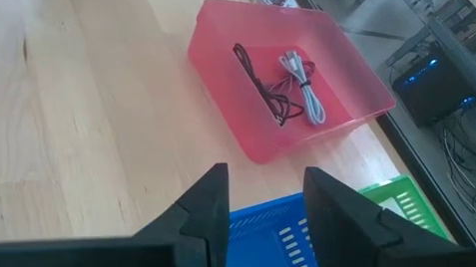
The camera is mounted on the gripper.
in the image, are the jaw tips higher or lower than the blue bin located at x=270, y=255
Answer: higher
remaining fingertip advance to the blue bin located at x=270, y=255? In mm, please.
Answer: 141
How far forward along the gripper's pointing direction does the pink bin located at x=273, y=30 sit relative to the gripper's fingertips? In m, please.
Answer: 0.396
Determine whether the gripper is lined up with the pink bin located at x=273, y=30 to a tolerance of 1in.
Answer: no
